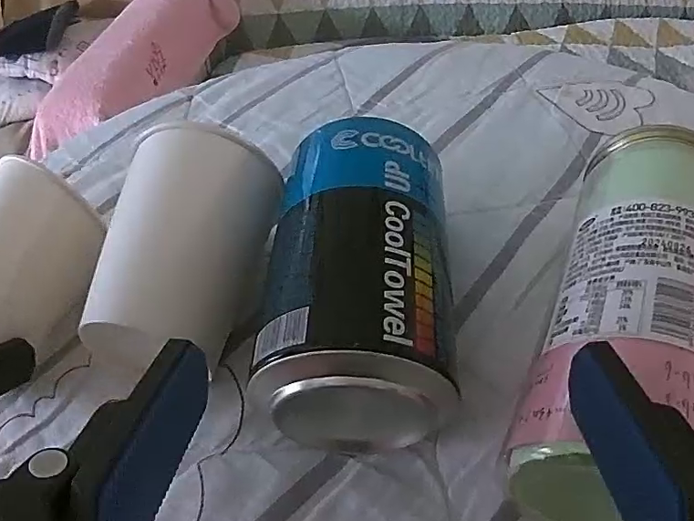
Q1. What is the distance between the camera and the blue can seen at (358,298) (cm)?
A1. 15.4 centimetres.

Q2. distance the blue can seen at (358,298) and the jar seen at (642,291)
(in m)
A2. 0.077 metres.

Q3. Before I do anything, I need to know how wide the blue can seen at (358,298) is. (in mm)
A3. 57 millimetres.

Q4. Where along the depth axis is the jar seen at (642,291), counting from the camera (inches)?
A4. 5.4 inches.

